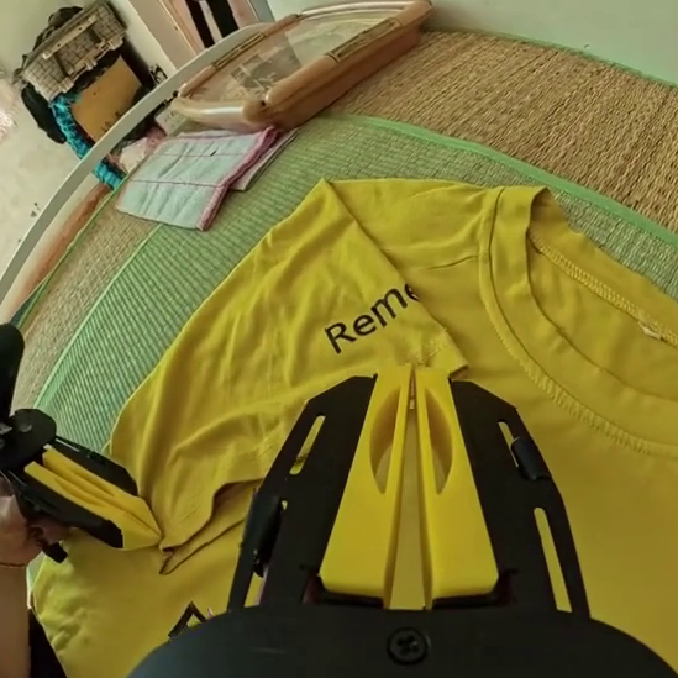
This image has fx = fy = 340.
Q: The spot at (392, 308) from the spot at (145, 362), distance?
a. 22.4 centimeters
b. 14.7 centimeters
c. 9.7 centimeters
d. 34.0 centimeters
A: d
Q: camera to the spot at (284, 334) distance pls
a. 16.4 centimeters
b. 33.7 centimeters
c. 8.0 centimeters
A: b
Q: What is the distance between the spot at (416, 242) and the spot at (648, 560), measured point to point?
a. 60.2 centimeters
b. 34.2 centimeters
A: b
